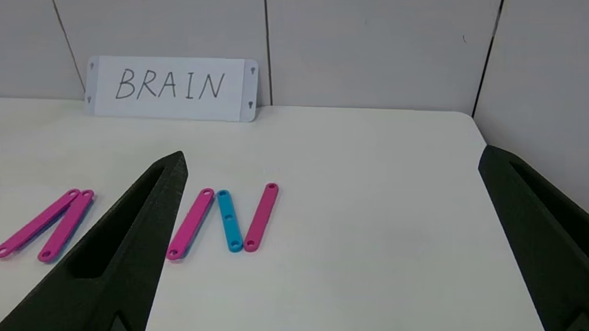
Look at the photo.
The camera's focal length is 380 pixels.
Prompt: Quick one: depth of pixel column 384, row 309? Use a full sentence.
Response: Looking through the camera, pixel column 384, row 309 is about 14.9 inches away.

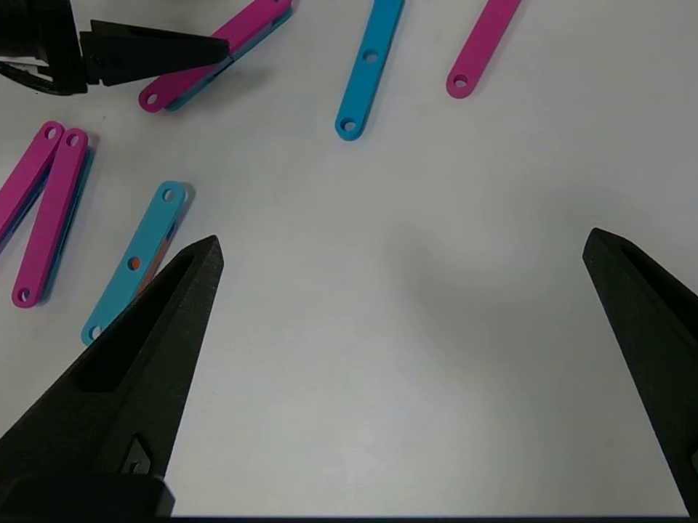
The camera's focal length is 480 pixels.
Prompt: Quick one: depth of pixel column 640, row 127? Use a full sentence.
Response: Looking through the camera, pixel column 640, row 127 is about 10.8 inches away.

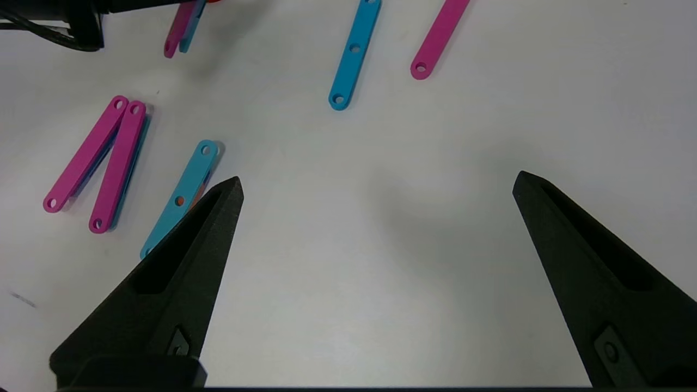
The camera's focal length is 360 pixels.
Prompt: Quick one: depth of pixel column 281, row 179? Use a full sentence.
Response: Looking through the camera, pixel column 281, row 179 is about 12.2 inches away.

